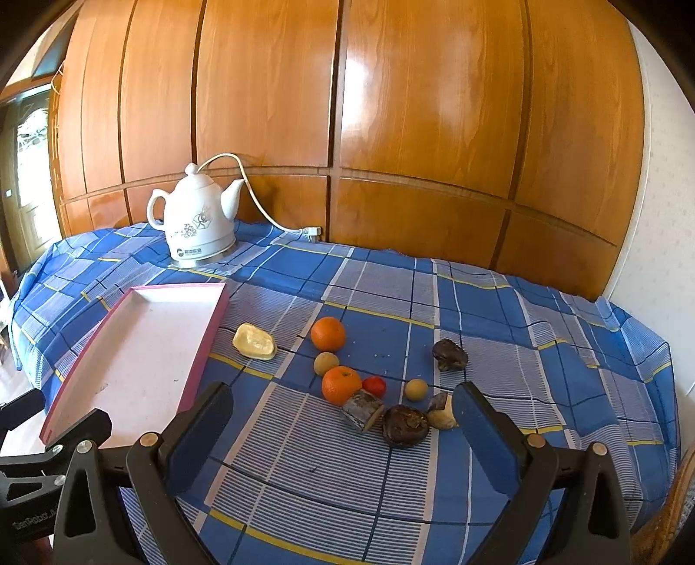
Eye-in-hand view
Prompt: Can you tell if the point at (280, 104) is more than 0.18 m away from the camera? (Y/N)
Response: Y

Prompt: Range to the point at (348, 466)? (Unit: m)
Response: 0.198 m

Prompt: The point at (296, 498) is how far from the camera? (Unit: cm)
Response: 16.8 cm

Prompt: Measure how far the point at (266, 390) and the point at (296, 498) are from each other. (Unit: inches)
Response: 4.6 in

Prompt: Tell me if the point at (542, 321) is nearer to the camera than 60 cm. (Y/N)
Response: Y

